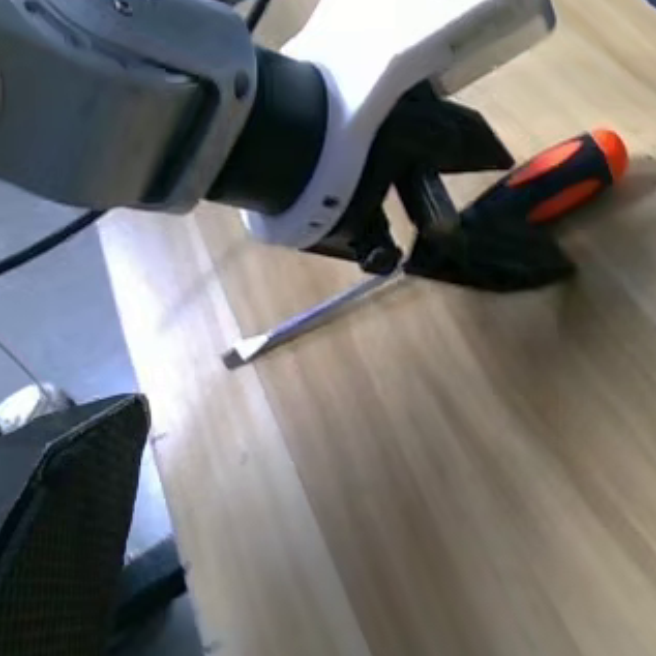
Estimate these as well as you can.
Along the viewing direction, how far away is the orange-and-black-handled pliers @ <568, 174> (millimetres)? about 309 mm
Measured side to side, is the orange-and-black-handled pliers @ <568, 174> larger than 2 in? no
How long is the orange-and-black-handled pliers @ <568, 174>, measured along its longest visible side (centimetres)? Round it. about 6 cm
